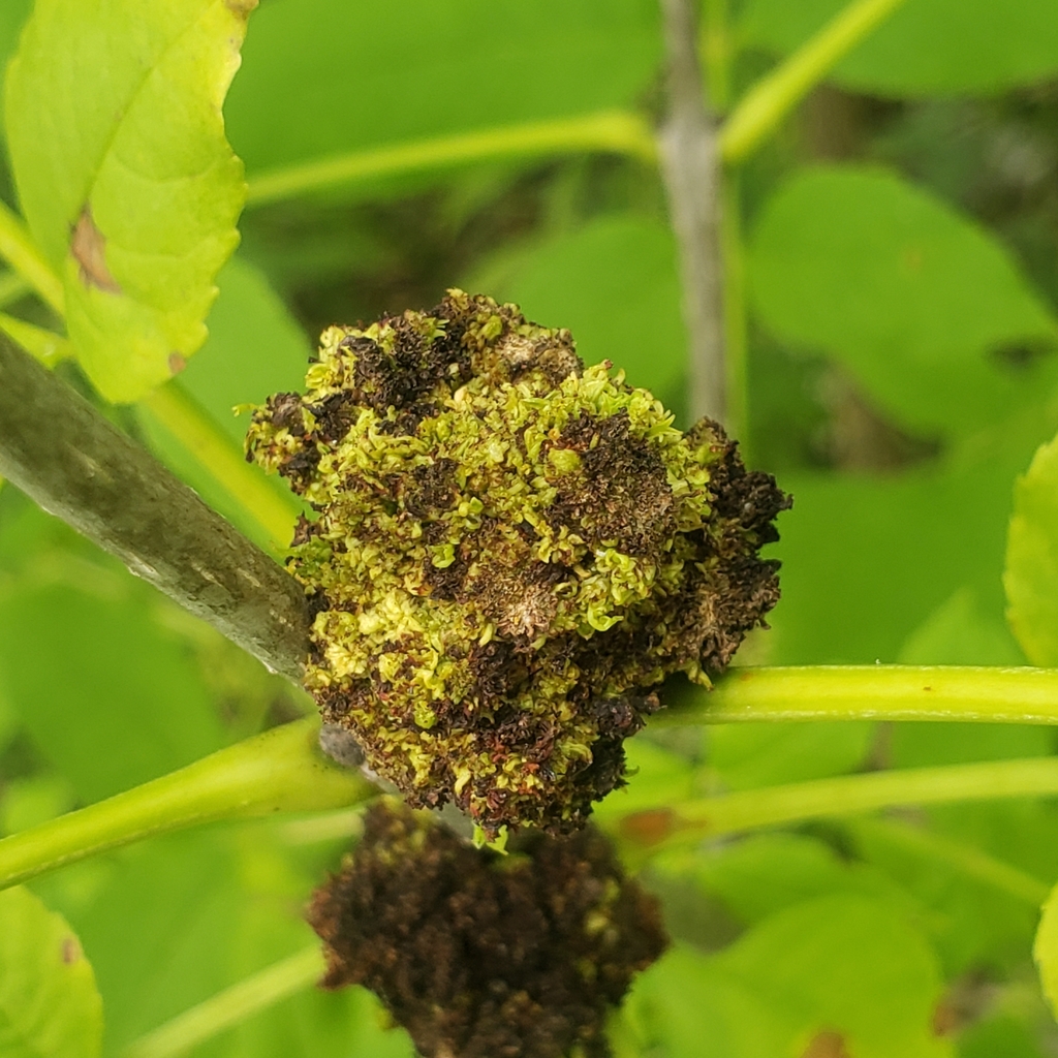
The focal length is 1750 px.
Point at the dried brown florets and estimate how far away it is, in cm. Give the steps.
Pixel: (505, 554)
Edge pixels: (366, 329), (620, 782)
Size in the image = sqrt((620 - 366)^2 + (782 - 329)^2) = 519 px
Actual size ≈ 2.3 cm
Distance from the camera = focal length * actual size / size in the image = 1750 * 2.3 / 519 = 7.8 cm
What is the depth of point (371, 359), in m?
0.077
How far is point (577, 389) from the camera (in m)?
0.076
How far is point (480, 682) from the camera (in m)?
0.077
